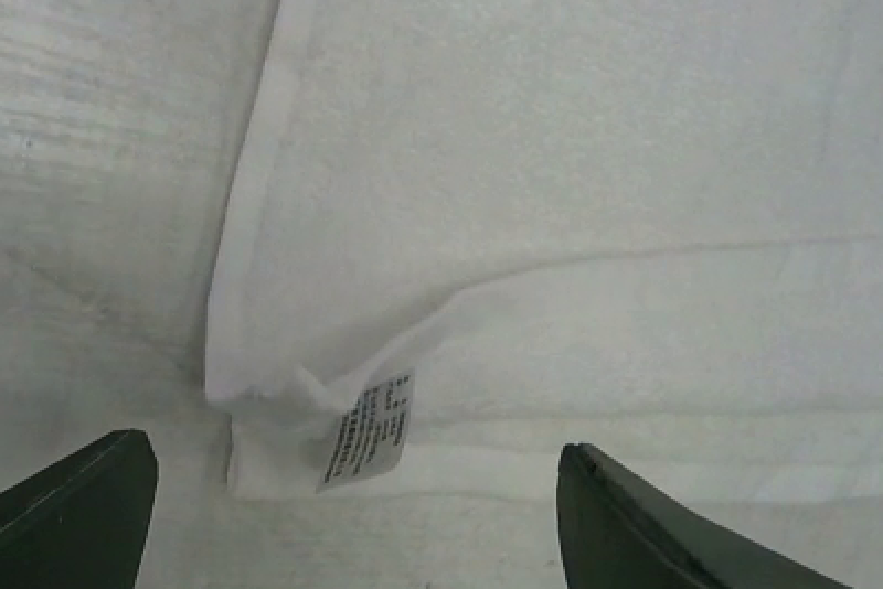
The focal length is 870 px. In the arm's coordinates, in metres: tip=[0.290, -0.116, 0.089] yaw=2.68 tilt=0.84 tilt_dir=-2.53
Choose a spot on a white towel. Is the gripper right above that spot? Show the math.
White towel: pixel (564, 60)
Spot straight below the gripper: (219, 381)
Offset right in the picture ~ 0.099 m
Offset up in the picture ~ 0.084 m
Picture right, in the arm's axes = (cos(yaw), sin(yaw)) = (cos(2.68), sin(2.68)) = (-0.895, 0.445)
Picture up, in the arm's axes = (-sin(yaw), cos(yaw)) = (-0.445, -0.895)
Move = offset right * picture right + offset up * picture up = 0.099 * (-0.895, 0.445) + 0.084 * (-0.445, -0.895) = (-0.126, -0.031) m
Goal = tip + move = (0.290, -0.116) + (-0.126, -0.031) = (0.164, -0.147) m
Distance to move = sqrt((-0.126)**2 + (-0.031)**2) = 0.130 m
Lined up (within 0.02 m)? 0.130 >= 0.02, so no
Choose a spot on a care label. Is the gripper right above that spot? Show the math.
Care label: pixel (367, 448)
Spot straight below the gripper: (219, 381)
Offset right in the picture ~ 0.033 m
Offset up in the picture ~ -0.017 m
Picture right, in the arm's axes = (cos(yaw), sin(yaw)) = (cos(2.68), sin(2.68)) = (-0.895, 0.445)
Picture up, in the arm's axes = (-sin(yaw), cos(yaw)) = (-0.445, -0.895)
Move = offset right * picture right + offset up * picture up = 0.033 * (-0.895, 0.445) + (-0.017) * (-0.445, -0.895) = (-0.022, 0.030) m
Goal = tip + move = (0.290, -0.116) + (-0.022, 0.030) = (0.268, -0.086) m
Distance to move = sqrt((-0.022)**2 + 0.030**2) = 0.037 m
Lined up (within 0.02 m)? 0.037 >= 0.02, so no
